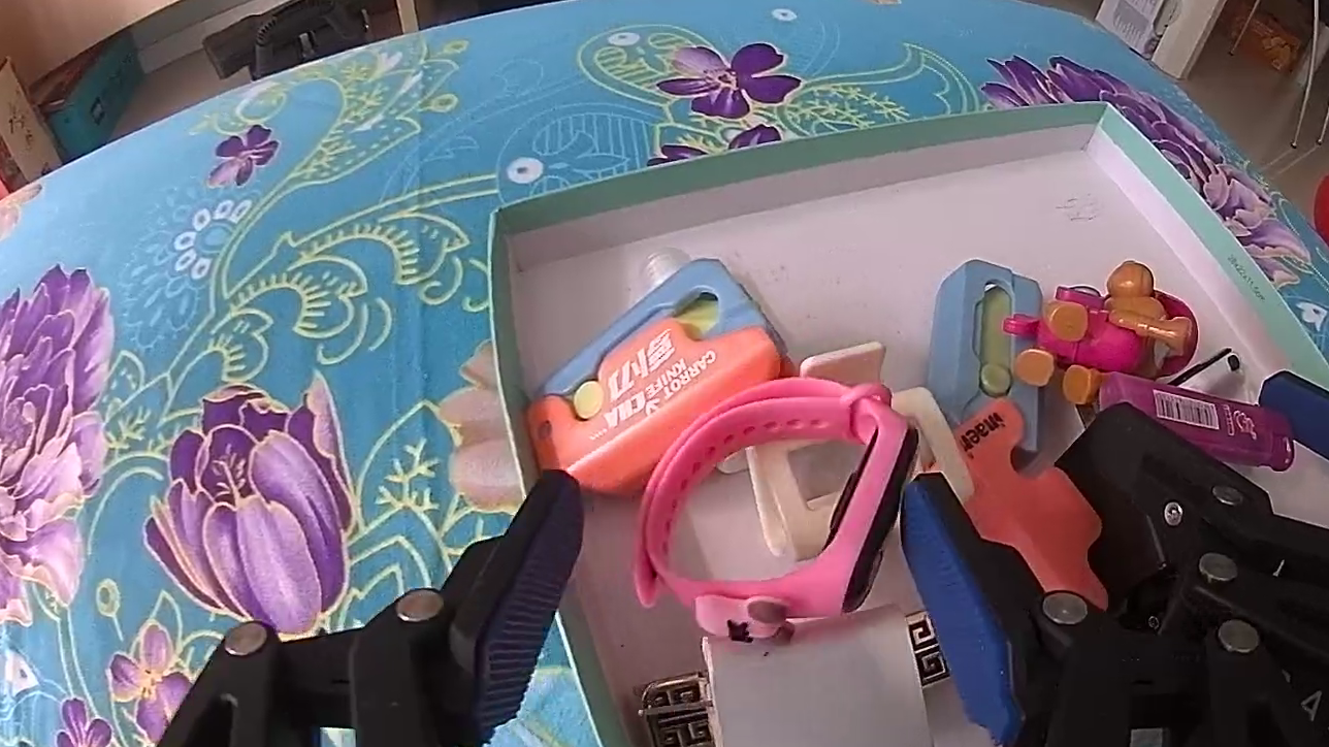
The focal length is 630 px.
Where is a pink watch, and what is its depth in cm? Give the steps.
Position in the image: (784, 409)
Endpoints: (661, 461), (885, 540)
Size in pixels = √((885 - 661)² + (540 - 461)²) = 238 px
Actual size ≈ 4.8 cm
Distance = focal length · actual size / size in pixels = 630 · 4.8 / 238 = 12.7 cm
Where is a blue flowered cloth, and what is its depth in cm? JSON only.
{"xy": [199, 377], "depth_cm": 17.6}
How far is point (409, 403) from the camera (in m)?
0.185
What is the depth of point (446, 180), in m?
0.239
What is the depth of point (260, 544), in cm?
14.9
